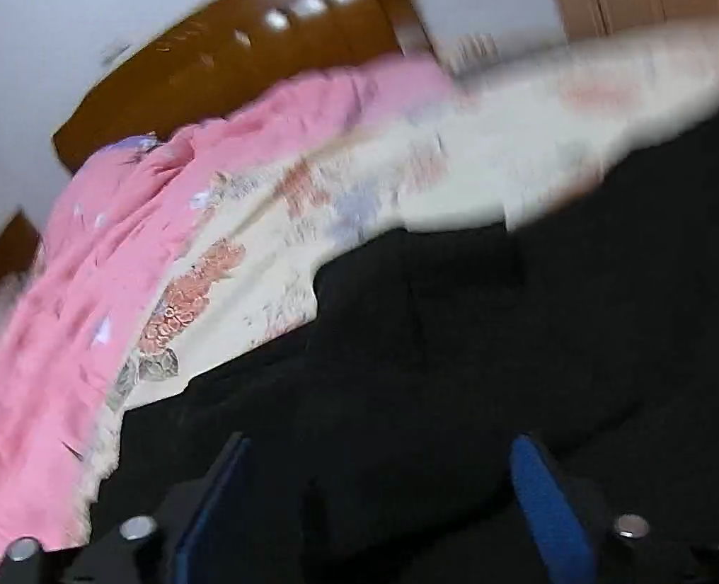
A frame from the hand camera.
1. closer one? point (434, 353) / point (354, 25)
point (434, 353)
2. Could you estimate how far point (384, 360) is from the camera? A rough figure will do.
21 centimetres
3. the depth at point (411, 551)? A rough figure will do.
15 centimetres
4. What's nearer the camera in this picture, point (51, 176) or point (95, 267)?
point (95, 267)
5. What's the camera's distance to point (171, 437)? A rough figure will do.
24 centimetres
